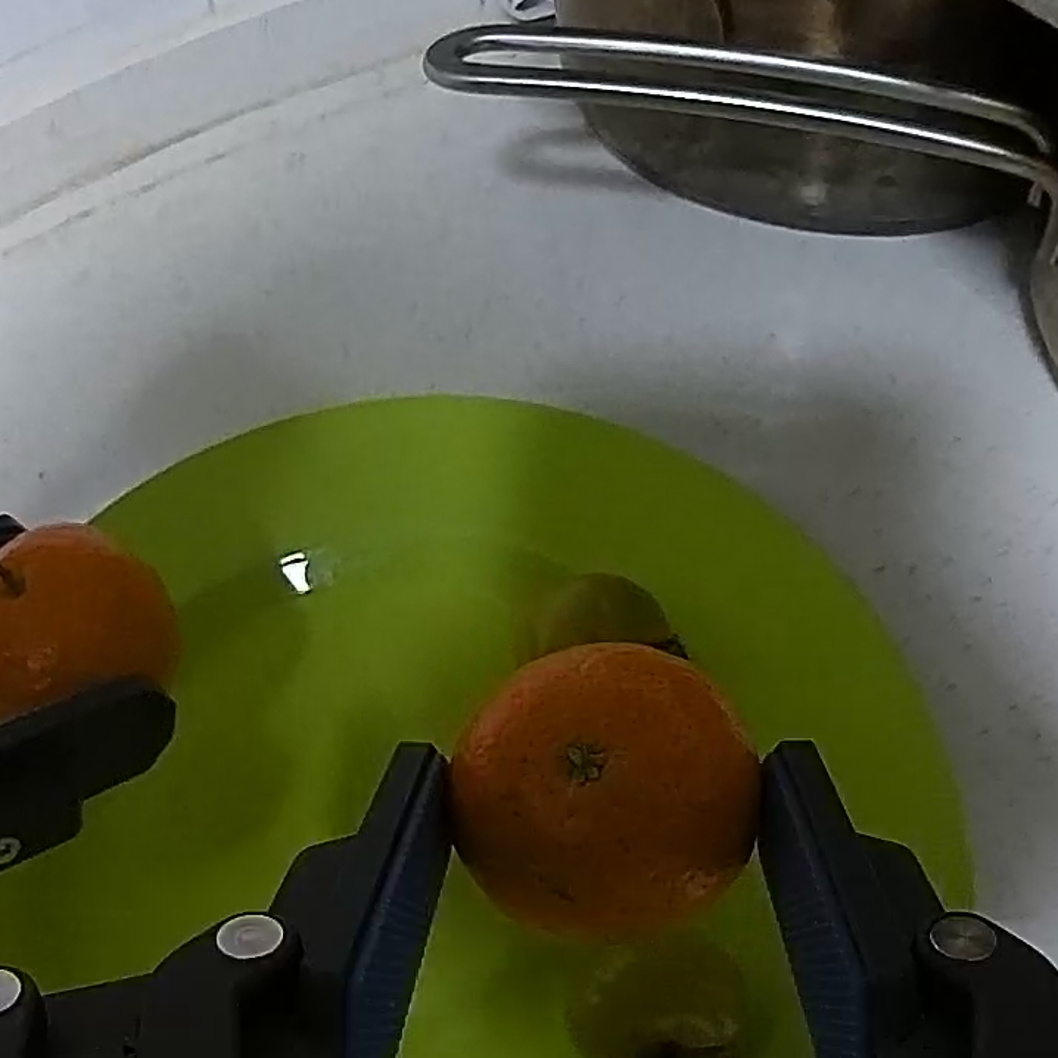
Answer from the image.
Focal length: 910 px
Question: In a Ken Burns effect going from the brown fruit at (x=603, y=786) to the smaller orange at (x=62, y=613), does the view drift left or right?
Answer: left

Question: To guide a person at the camera from the smaller orange at (x=62, y=613) to the brown fruit at (x=603, y=786), do I say go right or left?
Answer: right

